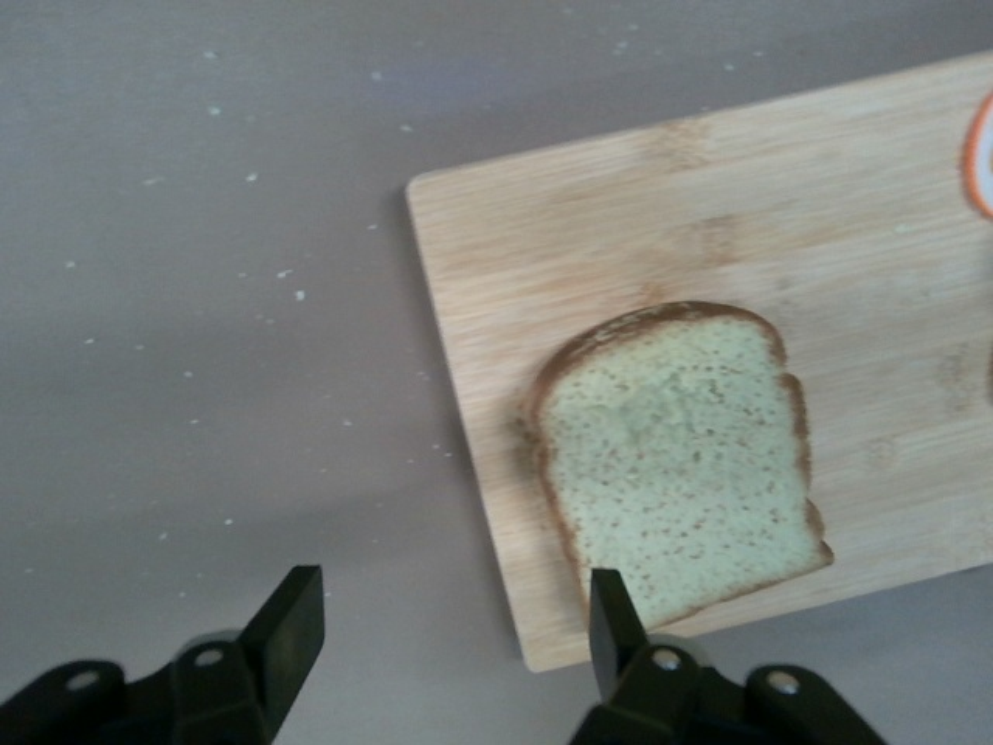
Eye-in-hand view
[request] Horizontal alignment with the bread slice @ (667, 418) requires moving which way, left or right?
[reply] right
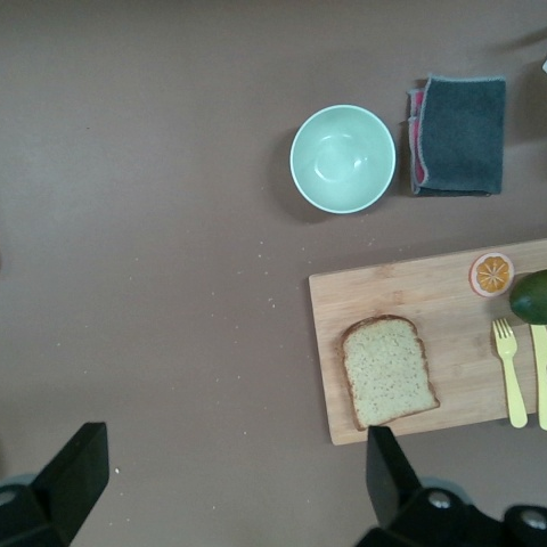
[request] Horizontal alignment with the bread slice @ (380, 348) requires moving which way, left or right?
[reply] right
